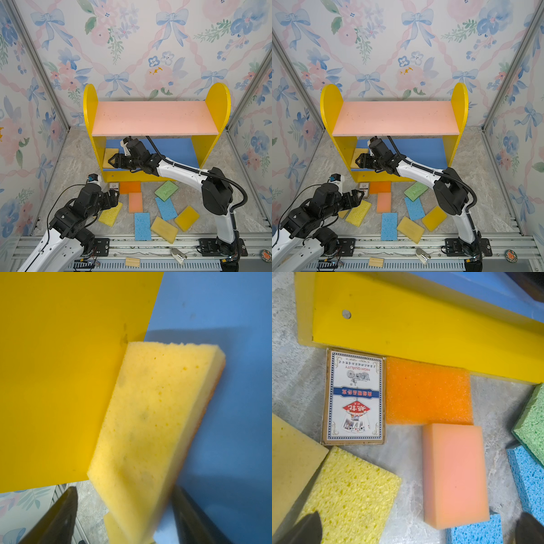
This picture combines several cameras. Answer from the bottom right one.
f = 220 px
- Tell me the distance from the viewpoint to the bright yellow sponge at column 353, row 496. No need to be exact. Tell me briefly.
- It's 20 centimeters away.
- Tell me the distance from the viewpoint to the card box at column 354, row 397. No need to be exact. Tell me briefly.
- It's 22 centimeters away.
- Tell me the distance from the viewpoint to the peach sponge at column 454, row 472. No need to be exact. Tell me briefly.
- It's 24 centimeters away.
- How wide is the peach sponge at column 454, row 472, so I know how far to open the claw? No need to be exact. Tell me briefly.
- My estimate is 8 centimeters.
